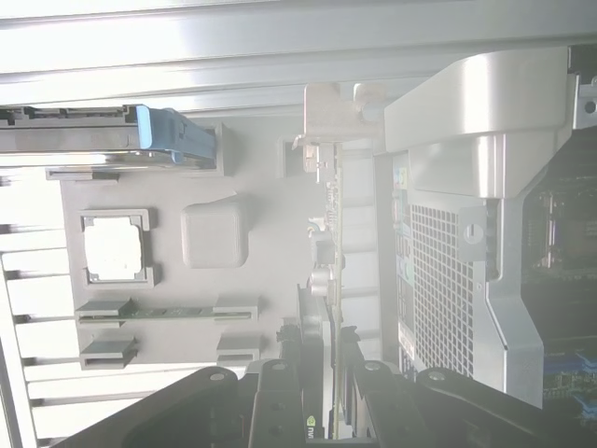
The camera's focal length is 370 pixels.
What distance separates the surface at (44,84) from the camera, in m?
roughly 0.29 m

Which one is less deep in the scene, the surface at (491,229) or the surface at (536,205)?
the surface at (491,229)

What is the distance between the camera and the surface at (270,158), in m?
roughly 0.30 m

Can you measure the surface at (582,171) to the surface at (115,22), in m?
roughly 0.39 m

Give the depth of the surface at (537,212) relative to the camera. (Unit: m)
roughly 0.29 m

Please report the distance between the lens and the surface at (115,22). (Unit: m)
roughly 0.29 m

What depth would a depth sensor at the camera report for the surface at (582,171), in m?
roughly 0.29 m

